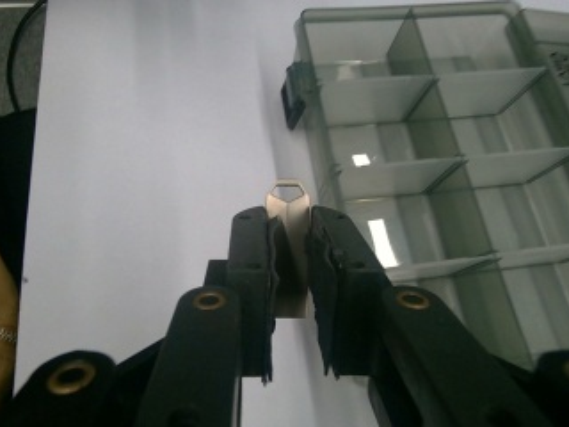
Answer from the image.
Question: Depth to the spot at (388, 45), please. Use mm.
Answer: 246

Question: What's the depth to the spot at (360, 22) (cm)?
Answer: 22.4

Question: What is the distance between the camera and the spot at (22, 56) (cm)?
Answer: 96.8

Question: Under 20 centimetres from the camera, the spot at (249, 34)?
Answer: Nope

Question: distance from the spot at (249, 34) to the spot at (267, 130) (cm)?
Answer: 7.4

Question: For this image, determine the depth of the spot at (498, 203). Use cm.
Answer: 23.3

